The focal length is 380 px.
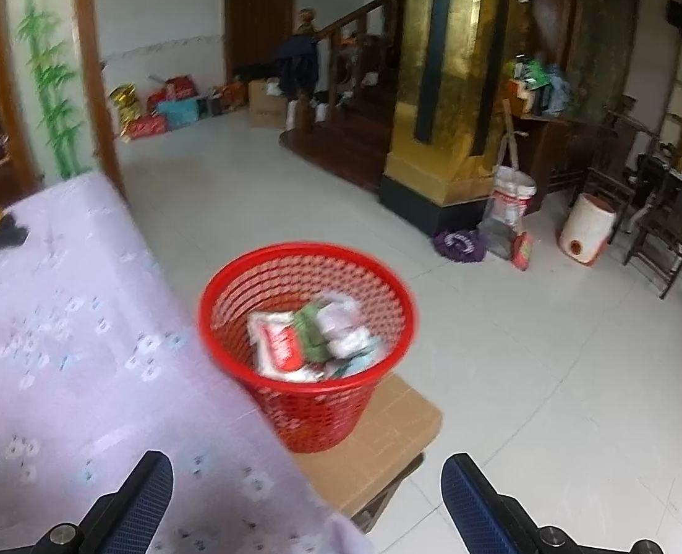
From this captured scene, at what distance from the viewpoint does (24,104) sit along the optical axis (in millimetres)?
744

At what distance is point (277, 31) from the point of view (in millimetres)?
4233

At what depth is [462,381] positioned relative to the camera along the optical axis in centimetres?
129.0

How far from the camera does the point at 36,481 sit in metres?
0.206

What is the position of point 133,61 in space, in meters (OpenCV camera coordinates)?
(-2.216, -2.613, 3.365)

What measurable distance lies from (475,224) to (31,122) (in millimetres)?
2190

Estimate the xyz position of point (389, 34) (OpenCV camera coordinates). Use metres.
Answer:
(0.478, -2.239, 2.929)

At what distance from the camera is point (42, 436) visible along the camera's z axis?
24.0cm

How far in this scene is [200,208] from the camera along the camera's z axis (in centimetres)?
216.1

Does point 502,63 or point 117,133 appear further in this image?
point 117,133

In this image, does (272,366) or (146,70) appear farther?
(146,70)

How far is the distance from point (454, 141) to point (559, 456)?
1456 millimetres

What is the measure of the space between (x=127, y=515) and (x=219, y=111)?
15.331ft

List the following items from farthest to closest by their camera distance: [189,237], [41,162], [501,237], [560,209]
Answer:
[560,209], [501,237], [189,237], [41,162]

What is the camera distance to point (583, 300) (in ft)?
5.883

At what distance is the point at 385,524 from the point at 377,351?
77.2 centimetres

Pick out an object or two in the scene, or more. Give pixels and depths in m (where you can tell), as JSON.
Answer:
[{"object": "cardboard-topped stool", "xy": [404, 419], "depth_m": 0.471}, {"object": "red mesh basket", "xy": [357, 277]}]

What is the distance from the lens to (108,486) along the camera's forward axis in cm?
21.7
